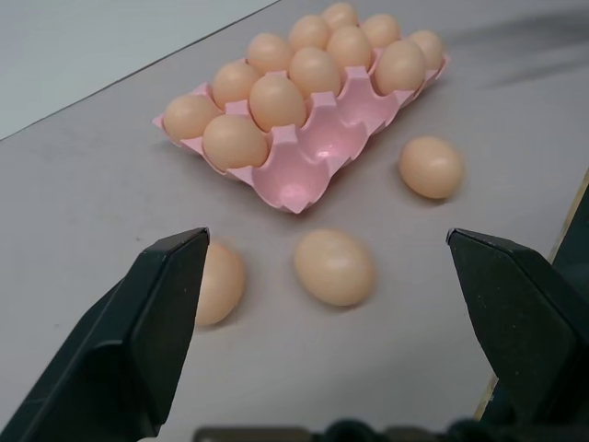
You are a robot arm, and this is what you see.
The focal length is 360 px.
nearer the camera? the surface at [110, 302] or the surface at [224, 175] The surface at [110, 302] is closer to the camera.
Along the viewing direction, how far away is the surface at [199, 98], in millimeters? Its depth is about 254 millimeters.
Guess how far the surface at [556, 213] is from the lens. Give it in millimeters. Maybe 242 millimeters.
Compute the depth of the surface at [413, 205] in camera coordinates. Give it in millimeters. It's roughly 245 millimeters from the lens.
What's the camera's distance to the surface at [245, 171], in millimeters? It's 225 millimeters away.
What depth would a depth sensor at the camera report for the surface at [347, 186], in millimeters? Close to 258 millimeters.
